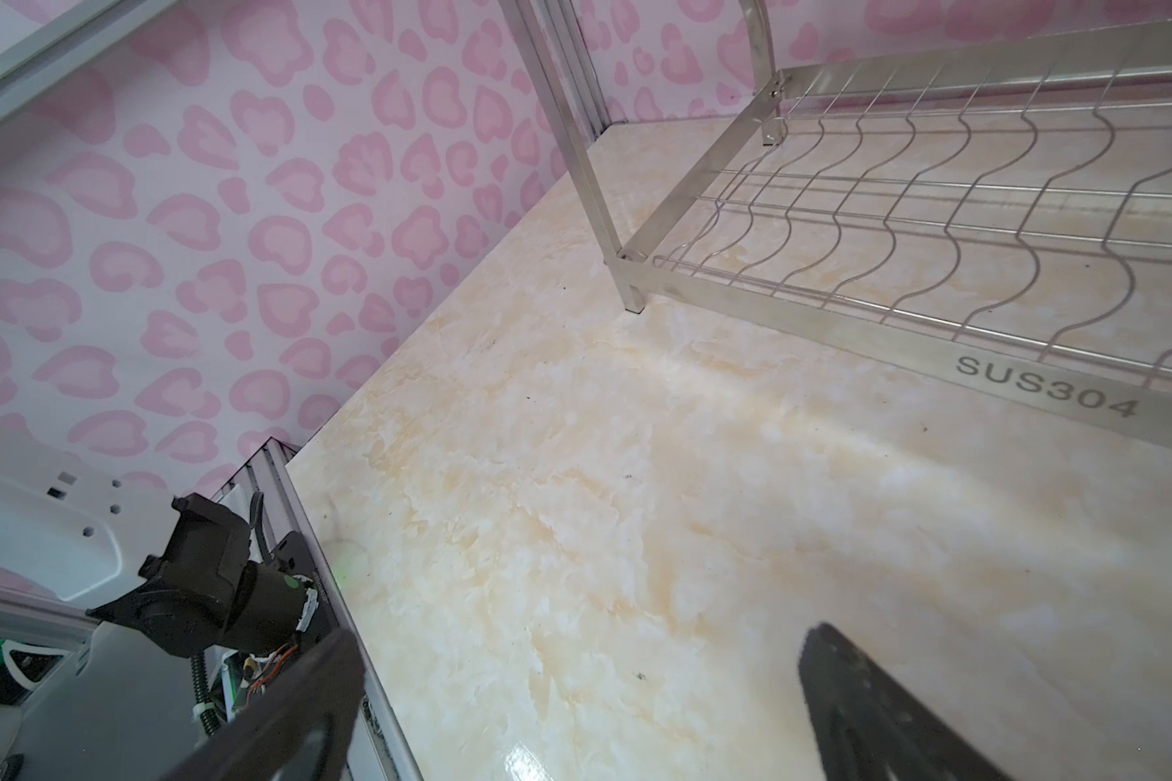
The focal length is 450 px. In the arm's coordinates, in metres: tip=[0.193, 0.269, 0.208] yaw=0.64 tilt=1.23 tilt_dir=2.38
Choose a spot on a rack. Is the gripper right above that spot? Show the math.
Rack: at (954, 213)
Where the gripper would land: (742, 747)
Error right in the picture: about 0.242 m
Error up in the picture: about 0.305 m
Picture right, in the arm's axes = (cos(yaw), sin(yaw)) = (cos(0.64), sin(0.64)) = (0.802, 0.597)
Picture up, in the arm's axes = (-sin(yaw), cos(yaw)) = (-0.597, 0.802)
Move = error right * picture right + error up * picture up = 0.242 * (0.802, 0.597) + 0.305 * (-0.597, 0.802) = (0.012, 0.389) m
New position = tip + move = (0.193, 0.269) + (0.012, 0.389) = (0.205, 0.658) m
Length of the move = sqrt(0.012^2 + 0.389^2) = 0.389 m
Lined up (within 0.02 m)? 0.389 >= 0.02, so no
